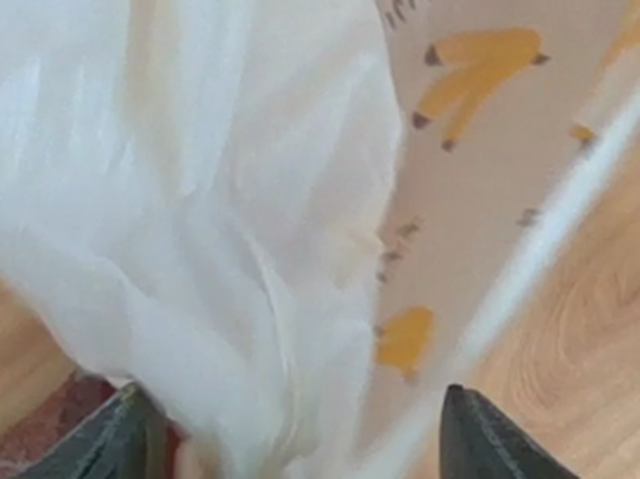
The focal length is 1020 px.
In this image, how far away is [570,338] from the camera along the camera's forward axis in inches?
16.35

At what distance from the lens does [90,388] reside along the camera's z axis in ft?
1.204

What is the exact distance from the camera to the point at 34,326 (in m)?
0.402

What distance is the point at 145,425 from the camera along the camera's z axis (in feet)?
0.436
